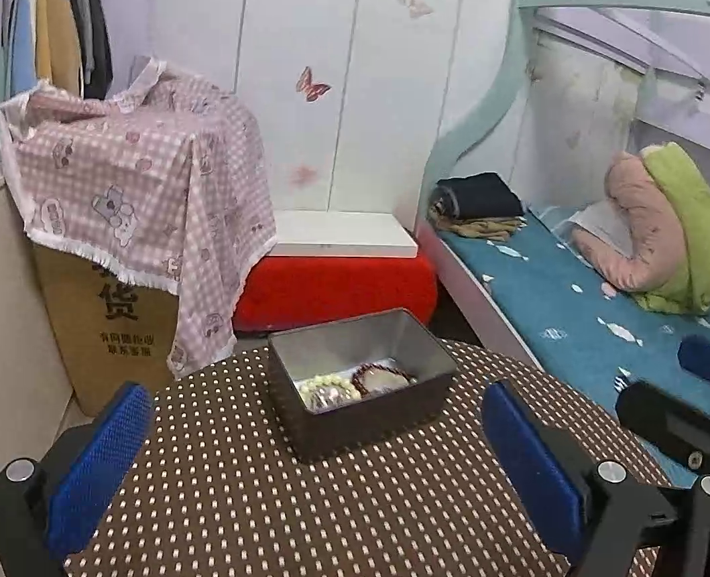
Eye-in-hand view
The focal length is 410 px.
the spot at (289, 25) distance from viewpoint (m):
1.25
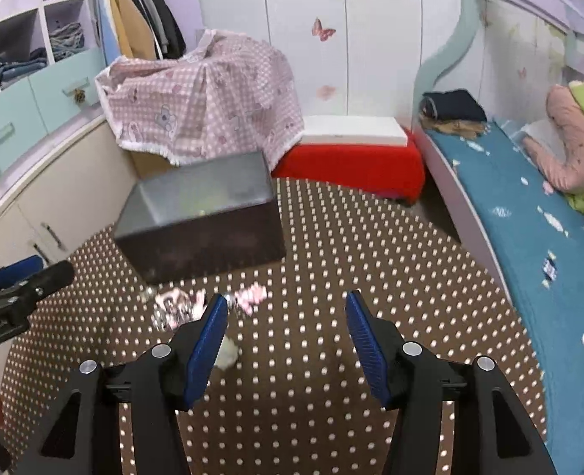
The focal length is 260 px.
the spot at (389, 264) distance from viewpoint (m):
0.22
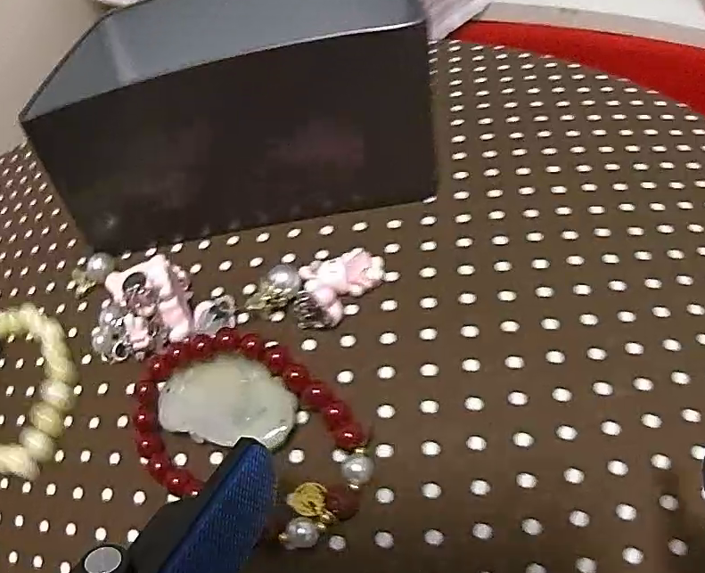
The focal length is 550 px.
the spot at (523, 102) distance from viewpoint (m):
0.23
